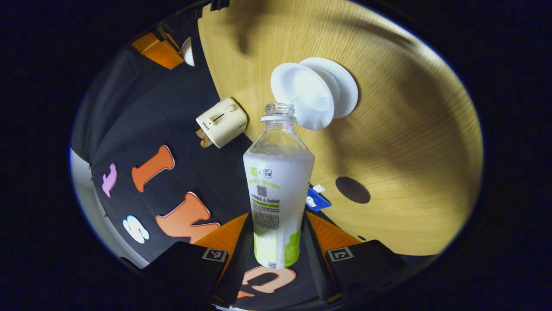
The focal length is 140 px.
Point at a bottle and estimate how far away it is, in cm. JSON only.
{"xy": [278, 158], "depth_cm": 8.7}
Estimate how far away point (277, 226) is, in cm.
10.1
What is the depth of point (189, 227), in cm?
41.9
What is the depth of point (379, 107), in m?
0.100
